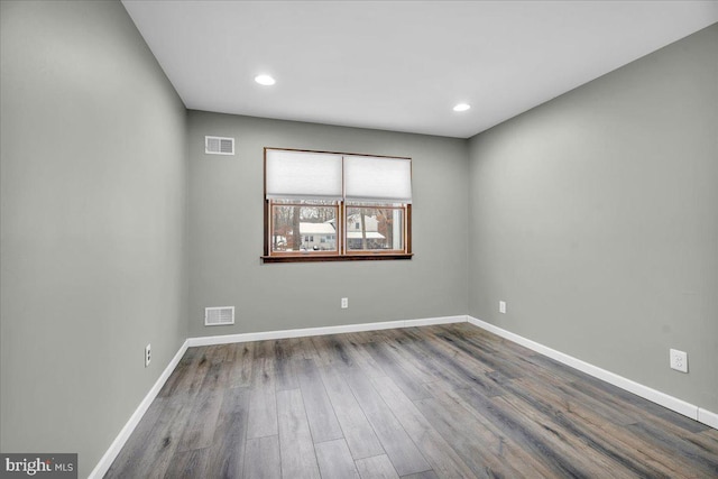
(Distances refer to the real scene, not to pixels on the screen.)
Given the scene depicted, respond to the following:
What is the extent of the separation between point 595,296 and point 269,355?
9.70 feet

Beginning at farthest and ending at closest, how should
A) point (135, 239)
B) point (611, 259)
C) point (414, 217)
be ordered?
point (414, 217)
point (611, 259)
point (135, 239)

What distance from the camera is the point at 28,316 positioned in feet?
3.73

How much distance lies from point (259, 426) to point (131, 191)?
1.63 m

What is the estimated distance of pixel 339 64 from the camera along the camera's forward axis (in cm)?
255

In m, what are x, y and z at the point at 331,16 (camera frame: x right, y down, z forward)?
(-0.17, -1.34, 2.00)

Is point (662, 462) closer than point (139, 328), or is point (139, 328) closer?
point (662, 462)

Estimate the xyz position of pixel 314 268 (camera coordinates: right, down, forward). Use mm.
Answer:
(-515, 339, 3871)

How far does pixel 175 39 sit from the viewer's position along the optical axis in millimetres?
2236

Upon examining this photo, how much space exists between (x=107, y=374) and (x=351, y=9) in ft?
7.84

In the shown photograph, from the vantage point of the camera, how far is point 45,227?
123cm

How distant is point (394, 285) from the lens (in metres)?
4.18

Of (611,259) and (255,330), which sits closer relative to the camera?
(611,259)

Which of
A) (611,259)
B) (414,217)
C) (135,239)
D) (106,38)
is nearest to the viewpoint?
(106,38)

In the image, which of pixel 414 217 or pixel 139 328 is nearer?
pixel 139 328

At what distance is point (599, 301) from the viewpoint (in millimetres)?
2762

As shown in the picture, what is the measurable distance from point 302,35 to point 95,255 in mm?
1774

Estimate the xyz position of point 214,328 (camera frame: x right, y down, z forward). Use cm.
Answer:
(-154, 95, 355)

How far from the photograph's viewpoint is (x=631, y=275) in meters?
2.53

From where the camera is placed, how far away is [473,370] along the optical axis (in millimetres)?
2883

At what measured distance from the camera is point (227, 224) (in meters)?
3.59

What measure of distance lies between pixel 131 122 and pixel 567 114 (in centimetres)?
346

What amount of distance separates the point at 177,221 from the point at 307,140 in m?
1.64
